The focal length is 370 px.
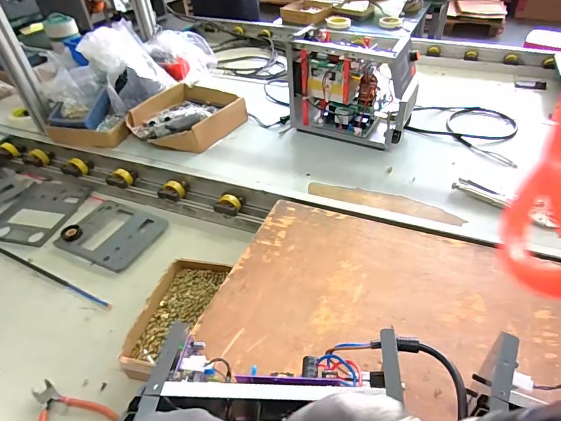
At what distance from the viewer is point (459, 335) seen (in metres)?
0.522

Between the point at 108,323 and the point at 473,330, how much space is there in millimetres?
615

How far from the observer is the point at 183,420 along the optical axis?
286 millimetres

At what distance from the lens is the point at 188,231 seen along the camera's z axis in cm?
84.8

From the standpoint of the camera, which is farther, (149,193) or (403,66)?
(149,193)

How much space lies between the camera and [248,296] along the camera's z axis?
60.9 cm

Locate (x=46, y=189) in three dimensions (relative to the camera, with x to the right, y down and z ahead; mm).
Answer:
(-581, -53, 990)

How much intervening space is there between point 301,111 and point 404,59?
28.7 centimetres

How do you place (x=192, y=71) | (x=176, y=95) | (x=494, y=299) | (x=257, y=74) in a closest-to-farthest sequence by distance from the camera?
(x=494, y=299) → (x=176, y=95) → (x=192, y=71) → (x=257, y=74)

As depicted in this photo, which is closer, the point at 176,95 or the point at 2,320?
the point at 2,320

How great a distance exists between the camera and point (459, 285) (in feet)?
1.946

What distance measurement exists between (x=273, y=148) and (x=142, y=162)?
324 mm

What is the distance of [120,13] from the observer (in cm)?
164.7

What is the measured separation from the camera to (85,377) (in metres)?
0.618

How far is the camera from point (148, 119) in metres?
1.040

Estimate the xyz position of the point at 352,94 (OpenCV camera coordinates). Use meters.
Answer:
(0.177, -0.283, 0.895)

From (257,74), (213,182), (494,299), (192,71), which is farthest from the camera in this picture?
(257,74)

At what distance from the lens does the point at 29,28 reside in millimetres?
1978

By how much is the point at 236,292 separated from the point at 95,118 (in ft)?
2.128

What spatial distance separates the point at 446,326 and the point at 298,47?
0.669 metres

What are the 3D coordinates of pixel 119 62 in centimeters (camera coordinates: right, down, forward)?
(-43.8, -40.6, 106.5)

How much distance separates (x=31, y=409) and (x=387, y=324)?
1.769 feet

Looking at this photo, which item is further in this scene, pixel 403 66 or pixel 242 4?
pixel 242 4
